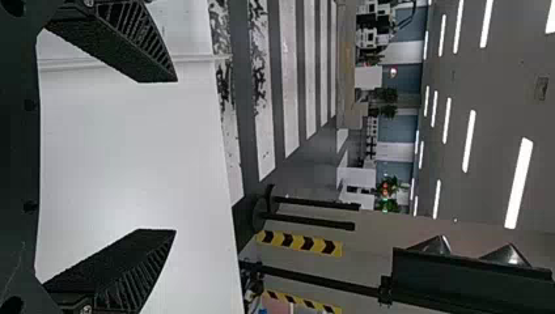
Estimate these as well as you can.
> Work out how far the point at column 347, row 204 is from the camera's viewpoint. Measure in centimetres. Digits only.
272
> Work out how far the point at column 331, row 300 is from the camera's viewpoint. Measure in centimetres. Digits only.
257
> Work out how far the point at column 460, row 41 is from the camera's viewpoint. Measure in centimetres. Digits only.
688
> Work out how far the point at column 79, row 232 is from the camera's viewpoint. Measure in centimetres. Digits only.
34
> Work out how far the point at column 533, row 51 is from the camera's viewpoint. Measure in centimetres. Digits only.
339
